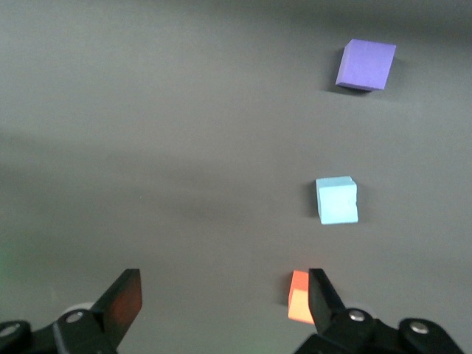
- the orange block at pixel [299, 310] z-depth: 51.0 cm
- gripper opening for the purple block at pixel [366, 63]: 6.7 cm
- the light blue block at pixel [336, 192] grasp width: 6.0 cm
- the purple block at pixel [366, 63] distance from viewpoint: 40.7 cm
